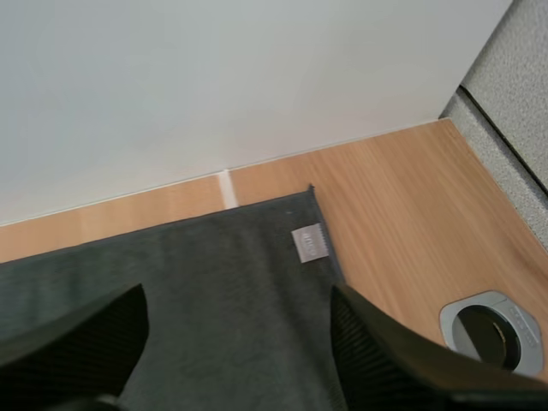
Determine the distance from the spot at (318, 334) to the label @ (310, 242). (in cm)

7.6 cm

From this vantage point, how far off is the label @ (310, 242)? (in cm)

29.1 cm

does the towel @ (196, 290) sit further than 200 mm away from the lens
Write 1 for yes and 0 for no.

1

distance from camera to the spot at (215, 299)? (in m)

0.268 m

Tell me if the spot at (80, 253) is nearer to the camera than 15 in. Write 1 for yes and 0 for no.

1

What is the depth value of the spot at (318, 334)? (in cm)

25.9 cm

